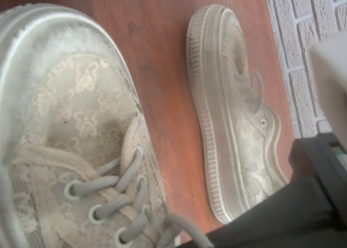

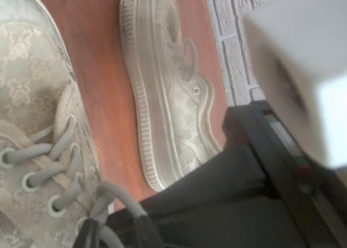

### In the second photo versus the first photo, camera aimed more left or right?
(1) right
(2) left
(1)

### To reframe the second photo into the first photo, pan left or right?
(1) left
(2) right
(1)

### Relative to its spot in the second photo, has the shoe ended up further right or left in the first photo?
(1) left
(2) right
(2)

